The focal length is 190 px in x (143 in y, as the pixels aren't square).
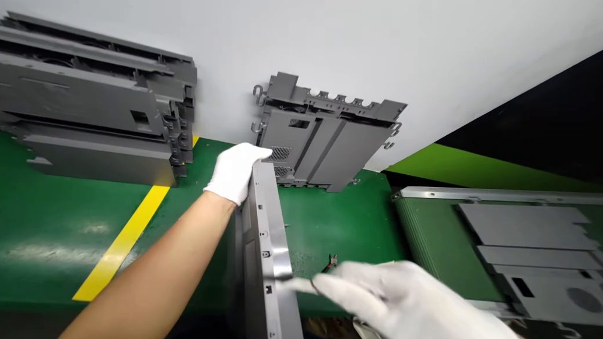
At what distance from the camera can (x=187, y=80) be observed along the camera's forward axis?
474 mm

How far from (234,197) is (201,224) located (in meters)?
0.067

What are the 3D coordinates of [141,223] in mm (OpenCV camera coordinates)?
(-450, 203, 451)

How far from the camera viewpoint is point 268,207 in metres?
0.232

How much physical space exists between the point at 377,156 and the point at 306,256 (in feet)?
2.237

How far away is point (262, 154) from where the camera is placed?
0.291 meters

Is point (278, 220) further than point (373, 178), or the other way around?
point (373, 178)

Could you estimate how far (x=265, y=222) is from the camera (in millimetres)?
216

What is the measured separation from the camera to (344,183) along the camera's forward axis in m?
0.763

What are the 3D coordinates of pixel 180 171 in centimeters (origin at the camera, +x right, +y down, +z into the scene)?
(-40.8, 0.7, 57.6)

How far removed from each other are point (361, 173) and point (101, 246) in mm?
1022

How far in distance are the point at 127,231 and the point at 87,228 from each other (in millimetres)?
107

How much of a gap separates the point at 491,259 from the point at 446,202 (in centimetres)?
24.9

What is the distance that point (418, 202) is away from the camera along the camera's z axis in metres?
0.766

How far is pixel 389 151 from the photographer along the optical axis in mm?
925

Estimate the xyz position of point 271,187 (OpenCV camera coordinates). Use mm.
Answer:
(-43, 33, 253)

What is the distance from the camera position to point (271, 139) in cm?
50.2

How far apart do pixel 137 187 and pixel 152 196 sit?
0.238 ft

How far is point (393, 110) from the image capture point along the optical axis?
0.598 metres
